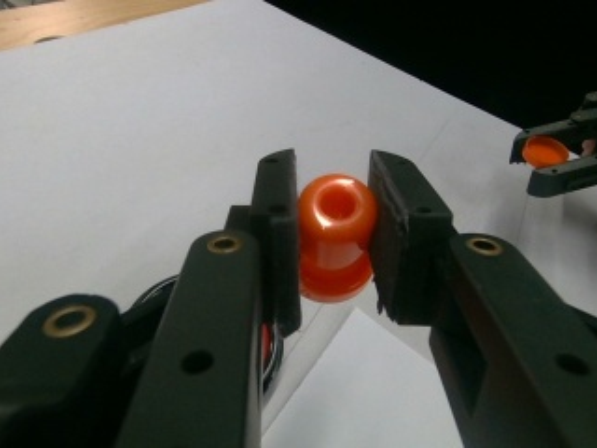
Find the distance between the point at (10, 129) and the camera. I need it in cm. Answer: It's about 24.3cm away.
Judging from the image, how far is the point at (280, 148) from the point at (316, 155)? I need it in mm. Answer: That's roughly 27mm.
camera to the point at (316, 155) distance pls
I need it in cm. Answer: I'd estimate 30.6cm.
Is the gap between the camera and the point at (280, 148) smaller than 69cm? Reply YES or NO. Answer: YES
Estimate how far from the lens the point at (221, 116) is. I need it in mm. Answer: 308mm from the camera.
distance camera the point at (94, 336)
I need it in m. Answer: Its depth is about 0.053m.
